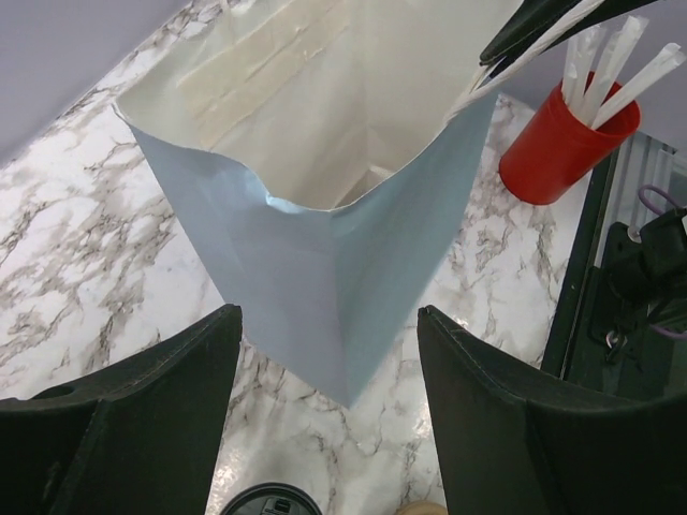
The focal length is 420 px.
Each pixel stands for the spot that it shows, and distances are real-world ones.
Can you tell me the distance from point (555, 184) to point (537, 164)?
0.04 meters

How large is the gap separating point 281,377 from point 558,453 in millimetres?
436

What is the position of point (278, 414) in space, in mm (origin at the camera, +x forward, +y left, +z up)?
(450, 73, -163)

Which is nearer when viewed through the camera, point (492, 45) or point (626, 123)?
point (492, 45)

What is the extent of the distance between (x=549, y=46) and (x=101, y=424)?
20.3cm

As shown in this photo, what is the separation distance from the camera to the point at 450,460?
0.11m

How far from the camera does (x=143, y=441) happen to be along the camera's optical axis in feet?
0.26

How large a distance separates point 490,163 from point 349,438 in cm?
44.4

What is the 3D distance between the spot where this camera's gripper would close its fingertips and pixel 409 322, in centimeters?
37.9

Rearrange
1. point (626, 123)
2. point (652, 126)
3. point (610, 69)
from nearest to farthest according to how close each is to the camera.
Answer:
point (610, 69) < point (626, 123) < point (652, 126)

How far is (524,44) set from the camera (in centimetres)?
18.0

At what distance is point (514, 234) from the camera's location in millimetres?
592

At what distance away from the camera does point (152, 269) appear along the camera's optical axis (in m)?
0.49

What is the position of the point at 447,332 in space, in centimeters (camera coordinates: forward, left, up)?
(11.4, -2.7, -1.9)

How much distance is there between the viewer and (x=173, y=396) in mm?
91

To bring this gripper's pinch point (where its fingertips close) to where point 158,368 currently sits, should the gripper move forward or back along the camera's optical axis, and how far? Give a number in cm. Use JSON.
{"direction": "back", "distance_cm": 6.1}

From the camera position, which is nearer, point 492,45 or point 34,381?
point 492,45

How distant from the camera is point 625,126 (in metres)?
0.51

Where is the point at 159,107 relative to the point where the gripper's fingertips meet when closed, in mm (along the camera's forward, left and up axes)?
(53, 84, 94)

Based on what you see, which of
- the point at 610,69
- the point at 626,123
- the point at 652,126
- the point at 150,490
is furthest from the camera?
the point at 652,126

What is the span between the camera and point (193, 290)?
1.607ft

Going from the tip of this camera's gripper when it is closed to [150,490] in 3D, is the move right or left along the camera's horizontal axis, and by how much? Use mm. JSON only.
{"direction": "left", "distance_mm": 32}

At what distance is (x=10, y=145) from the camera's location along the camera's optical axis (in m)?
0.52

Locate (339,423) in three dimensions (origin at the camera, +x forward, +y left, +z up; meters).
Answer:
(0.456, 0.007, -0.174)

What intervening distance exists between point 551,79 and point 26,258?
2.586ft

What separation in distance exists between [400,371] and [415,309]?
8.0 centimetres

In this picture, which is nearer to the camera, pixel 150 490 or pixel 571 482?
pixel 571 482
